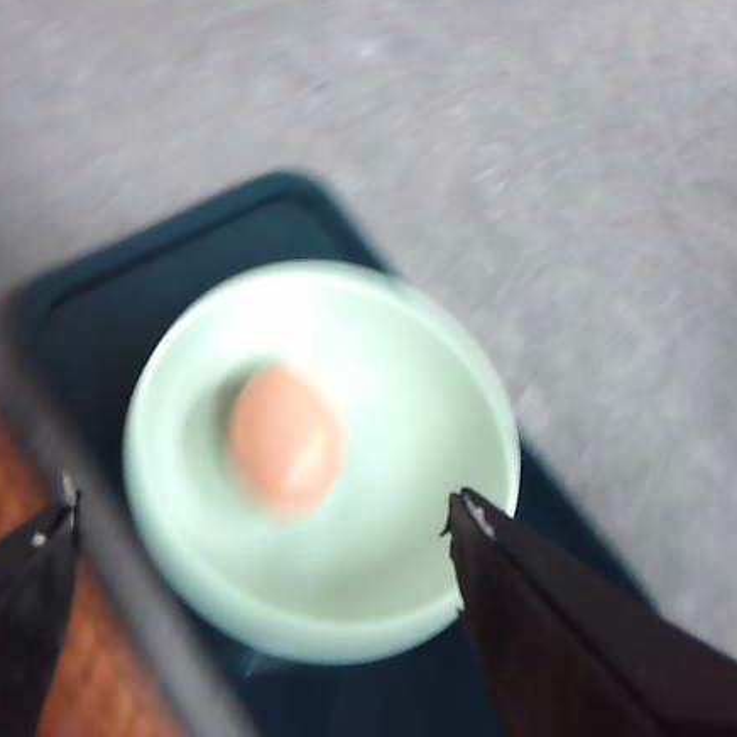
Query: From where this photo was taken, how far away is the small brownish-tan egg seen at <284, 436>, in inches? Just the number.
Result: 12.4
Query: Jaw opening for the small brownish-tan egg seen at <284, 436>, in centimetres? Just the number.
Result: 5.3
